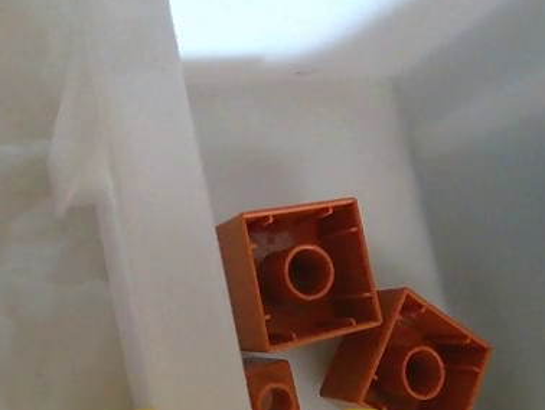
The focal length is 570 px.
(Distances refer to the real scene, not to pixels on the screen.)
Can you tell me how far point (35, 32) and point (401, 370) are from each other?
125 millimetres

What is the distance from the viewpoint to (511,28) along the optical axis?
5.87 inches

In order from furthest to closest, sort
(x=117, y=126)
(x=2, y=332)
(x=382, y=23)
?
(x=382, y=23) > (x=2, y=332) > (x=117, y=126)

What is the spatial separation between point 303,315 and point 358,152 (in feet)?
0.19

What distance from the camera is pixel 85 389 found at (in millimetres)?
130

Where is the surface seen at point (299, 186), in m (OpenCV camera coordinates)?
(0.008, -0.005, 0.164)

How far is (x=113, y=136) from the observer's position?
69 millimetres

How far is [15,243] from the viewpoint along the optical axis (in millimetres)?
130

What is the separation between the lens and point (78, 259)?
0.445 ft

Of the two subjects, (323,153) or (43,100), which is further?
(323,153)

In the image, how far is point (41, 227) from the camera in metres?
0.13

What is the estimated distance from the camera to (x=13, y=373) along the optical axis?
0.408ft

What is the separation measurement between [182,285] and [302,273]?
0.07m

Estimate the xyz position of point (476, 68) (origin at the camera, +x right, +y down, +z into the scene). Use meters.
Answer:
(0.056, -0.038, 0.159)

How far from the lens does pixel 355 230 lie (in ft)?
0.45

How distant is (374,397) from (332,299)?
0.096 ft

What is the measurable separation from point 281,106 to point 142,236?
0.341 feet

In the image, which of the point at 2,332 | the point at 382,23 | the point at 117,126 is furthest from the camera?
the point at 382,23

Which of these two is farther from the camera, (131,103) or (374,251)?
(374,251)

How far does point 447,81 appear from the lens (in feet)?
0.55

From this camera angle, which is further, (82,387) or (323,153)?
(323,153)

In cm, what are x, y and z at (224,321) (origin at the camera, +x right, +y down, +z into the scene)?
(-0.6, 1.4, 6.8)
